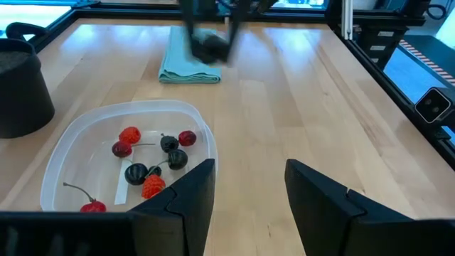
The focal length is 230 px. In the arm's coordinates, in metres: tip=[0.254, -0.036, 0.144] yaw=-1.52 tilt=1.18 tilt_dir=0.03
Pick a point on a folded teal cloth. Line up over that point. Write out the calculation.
Folded teal cloth: pixel (186, 64)
Where the gripper would land: below the picture
Gap right in the picture: about -0.087 m
Gap up in the picture: about 0.348 m
Picture right, in the arm's axes = (cos(yaw), sin(yaw)) = (cos(-1.52), sin(-1.52)) = (0.051, -0.999)
Picture up, in the arm's axes = (-sin(yaw), cos(yaw)) = (0.999, 0.051)
Move = gap right * picture right + gap up * picture up = -0.087 * (0.051, -0.999) + 0.348 * (0.999, 0.051) = (0.343, 0.105) m
New position = tip + move = (0.254, -0.036) + (0.343, 0.105) = (0.597, 0.069) m
Distance to move = sqrt(0.343^2 + 0.105^2) = 0.359 m
Lined up before the move (within 0.02 m)? 0.359 >= 0.02, so no
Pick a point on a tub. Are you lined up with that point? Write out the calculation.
Tub: pixel (67, 142)
Where the gripper would land: below the picture
Gap right in the picture: about -0.189 m
Gap up in the picture: about 0.113 m
Picture right, in the arm's axes = (cos(yaw), sin(yaw)) = (cos(-1.52), sin(-1.52)) = (0.051, -0.999)
Picture up, in the arm's axes = (-sin(yaw), cos(yaw)) = (0.999, 0.051)
Move = gap right * picture right + gap up * picture up = -0.189 * (0.051, -0.999) + 0.113 * (0.999, 0.051) = (0.103, 0.195) m
New position = tip + move = (0.254, -0.036) + (0.103, 0.195) = (0.357, 0.159) m
Distance to move = sqrt(0.103^2 + 0.195^2) = 0.221 m
Lined up (within 0.02 m)? 0.221 >= 0.02, so no
